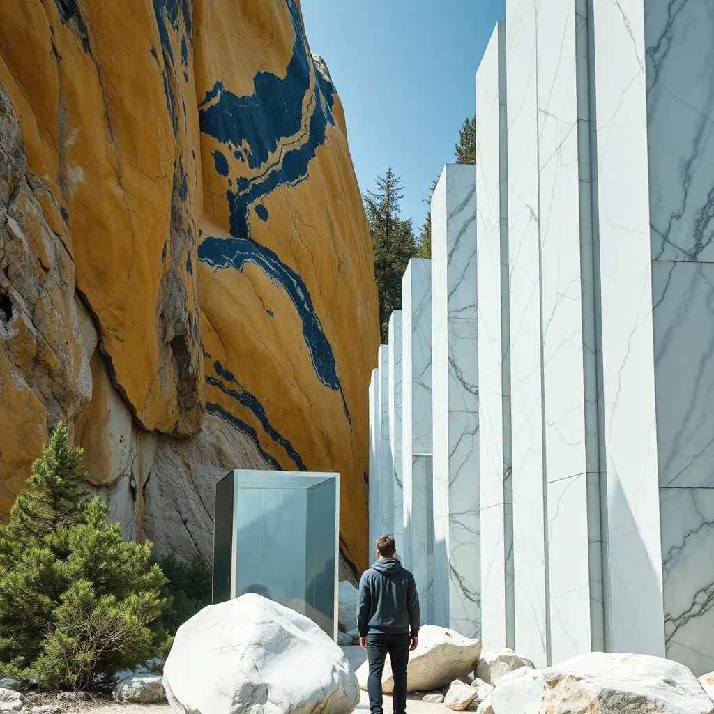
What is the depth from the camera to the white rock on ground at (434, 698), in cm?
898.4
